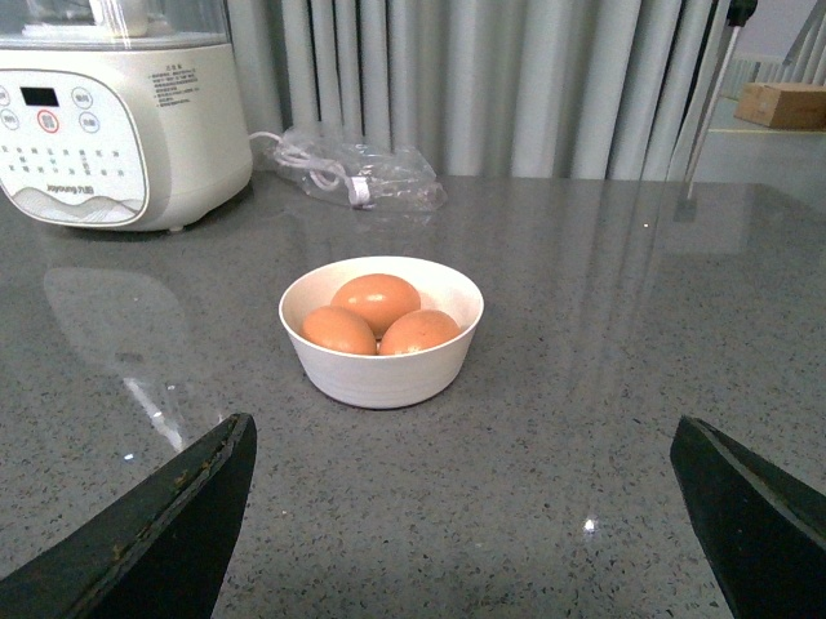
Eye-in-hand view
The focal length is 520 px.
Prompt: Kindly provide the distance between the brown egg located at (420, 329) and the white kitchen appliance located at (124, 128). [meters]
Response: 0.334 m

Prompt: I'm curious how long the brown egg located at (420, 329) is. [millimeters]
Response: 43 mm

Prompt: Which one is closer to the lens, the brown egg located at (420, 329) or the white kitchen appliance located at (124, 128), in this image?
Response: the brown egg

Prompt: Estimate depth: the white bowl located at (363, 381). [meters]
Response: 0.272 m

